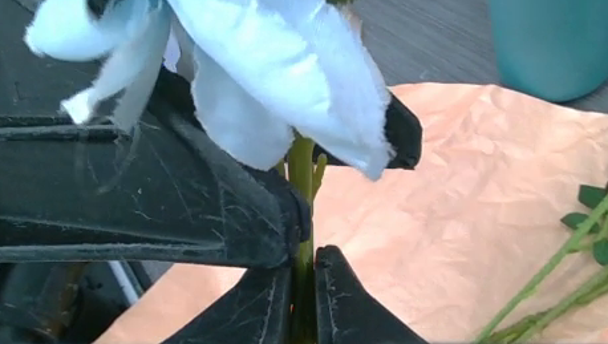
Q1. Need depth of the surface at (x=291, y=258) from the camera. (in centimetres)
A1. 10.8 centimetres

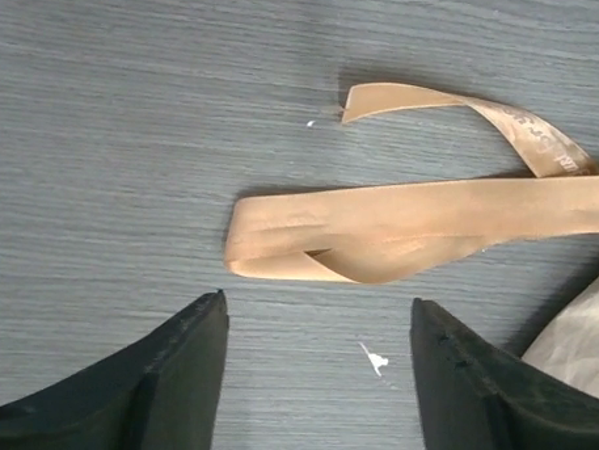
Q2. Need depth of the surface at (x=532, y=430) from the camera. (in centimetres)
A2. 6.1 centimetres

